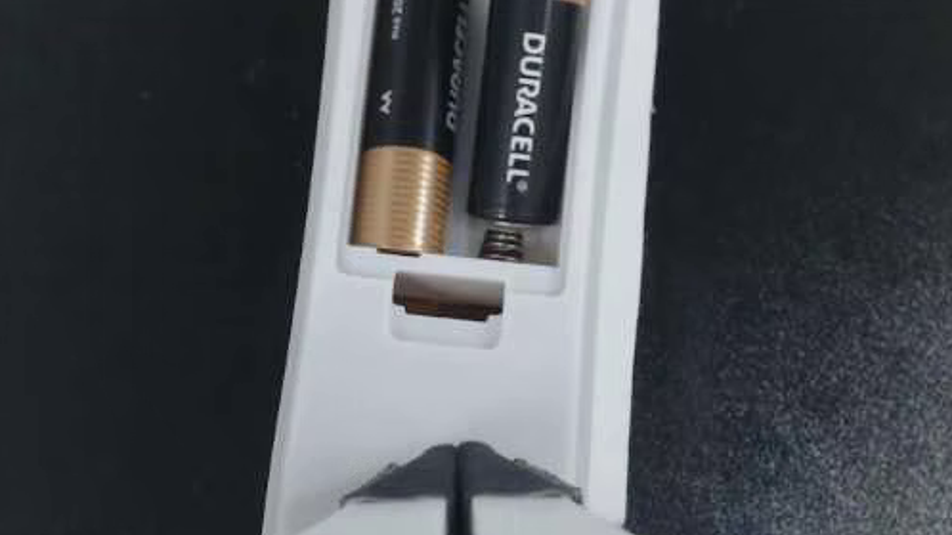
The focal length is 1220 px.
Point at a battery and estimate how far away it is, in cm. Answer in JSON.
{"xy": [413, 92], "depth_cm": 17.3}
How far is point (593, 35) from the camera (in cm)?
17.6
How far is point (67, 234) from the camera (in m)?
0.21
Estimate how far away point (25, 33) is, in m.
0.21
